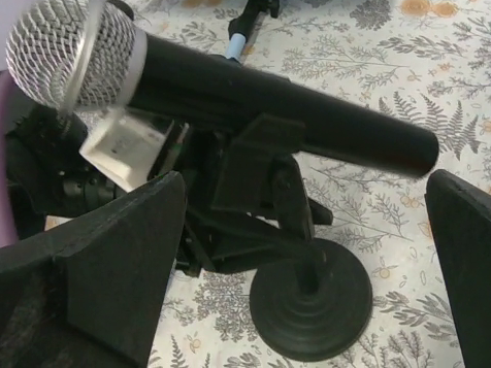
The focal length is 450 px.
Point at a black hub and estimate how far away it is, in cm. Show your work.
Position in the image: (311, 324)
Opposite edges: (258, 332), (369, 274)
Span in pixels = sqrt((369 - 258)^2 + (332 - 274)^2) = 125 px
True span ≈ 10.9 cm
Depth = focal length * true span / span in pixels = 450 * 10.9 / 125 = 39.2 cm
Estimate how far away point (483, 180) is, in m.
0.44
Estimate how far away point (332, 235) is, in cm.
44.6
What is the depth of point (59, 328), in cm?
7.5
